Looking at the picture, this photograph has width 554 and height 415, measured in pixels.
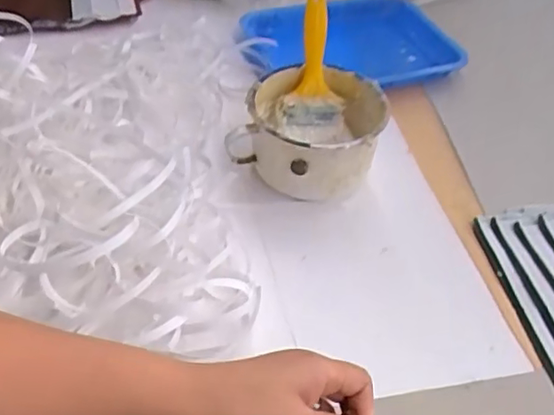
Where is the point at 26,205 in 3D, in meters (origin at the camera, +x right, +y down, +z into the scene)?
(-0.253, -0.002, 0.589)

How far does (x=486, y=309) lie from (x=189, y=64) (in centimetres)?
48.8

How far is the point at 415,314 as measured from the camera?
0.542 metres

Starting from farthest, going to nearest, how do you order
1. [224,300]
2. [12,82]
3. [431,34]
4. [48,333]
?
[431,34], [12,82], [224,300], [48,333]

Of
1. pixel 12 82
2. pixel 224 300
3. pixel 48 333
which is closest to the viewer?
pixel 48 333

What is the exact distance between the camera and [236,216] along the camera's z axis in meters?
0.615

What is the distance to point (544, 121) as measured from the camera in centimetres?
78.9

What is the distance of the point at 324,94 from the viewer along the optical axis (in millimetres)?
640

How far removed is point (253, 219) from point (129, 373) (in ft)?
1.097

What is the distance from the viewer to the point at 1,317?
30.4 cm

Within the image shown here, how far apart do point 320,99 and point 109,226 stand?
27.7 cm

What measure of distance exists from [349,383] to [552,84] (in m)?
0.602

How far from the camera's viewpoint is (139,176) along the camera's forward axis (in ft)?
1.922

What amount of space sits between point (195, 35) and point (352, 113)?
261 millimetres

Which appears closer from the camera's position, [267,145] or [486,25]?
[267,145]

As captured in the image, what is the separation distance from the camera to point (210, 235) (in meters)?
0.536

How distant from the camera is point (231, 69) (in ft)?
2.550

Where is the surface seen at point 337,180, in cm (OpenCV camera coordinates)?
(6.2, -2.8, 59.5)

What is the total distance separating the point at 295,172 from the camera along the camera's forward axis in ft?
1.968

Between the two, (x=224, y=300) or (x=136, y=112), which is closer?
(x=224, y=300)

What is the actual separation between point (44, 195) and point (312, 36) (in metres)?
0.313

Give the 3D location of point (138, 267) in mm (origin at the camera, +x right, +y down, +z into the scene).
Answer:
(-136, 59, 570)
